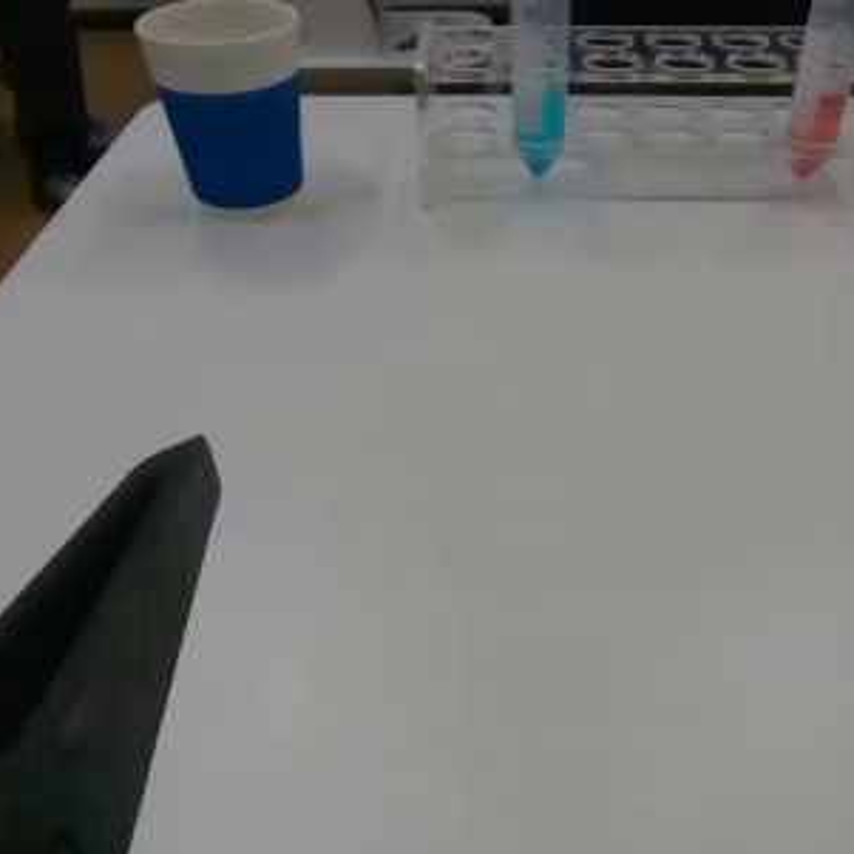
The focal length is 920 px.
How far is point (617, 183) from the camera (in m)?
0.497
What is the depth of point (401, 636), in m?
0.279
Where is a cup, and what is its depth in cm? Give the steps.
Position in the image: (219, 43)
Edges: (164, 107), (298, 104)
Span in the image = sqrt((298 - 164)^2 + (107 - 104)^2) = 134 px
Real span ≈ 6.3 cm
Depth = focal length * real span / span in the image = 920 * 6.3 / 134 = 43.3 cm
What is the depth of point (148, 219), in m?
0.478
